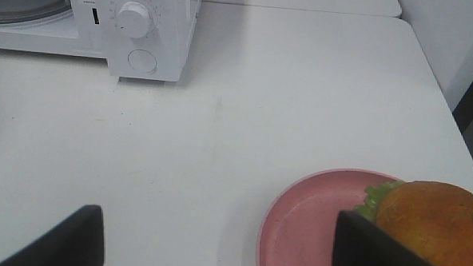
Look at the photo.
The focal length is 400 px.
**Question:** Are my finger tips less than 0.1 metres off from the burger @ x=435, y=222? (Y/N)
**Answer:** N

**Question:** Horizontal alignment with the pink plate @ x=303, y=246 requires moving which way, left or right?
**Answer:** Right, as far as I can tell.

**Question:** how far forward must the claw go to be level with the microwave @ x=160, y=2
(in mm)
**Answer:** Something like 361 millimetres.

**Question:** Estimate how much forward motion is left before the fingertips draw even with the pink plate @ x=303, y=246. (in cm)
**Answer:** 21.1 centimetres forward.

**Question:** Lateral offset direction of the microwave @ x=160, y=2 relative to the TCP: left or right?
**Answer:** The microwave @ x=160, y=2? left.

